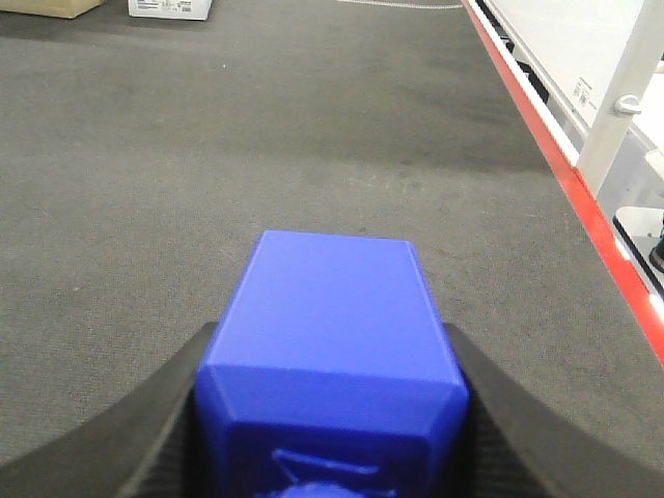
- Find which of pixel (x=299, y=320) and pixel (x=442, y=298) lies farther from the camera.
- Pixel (x=442, y=298)
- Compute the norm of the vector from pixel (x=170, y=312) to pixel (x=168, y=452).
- Roughly 13.9 inches
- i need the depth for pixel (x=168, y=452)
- Roughly 2.9 inches
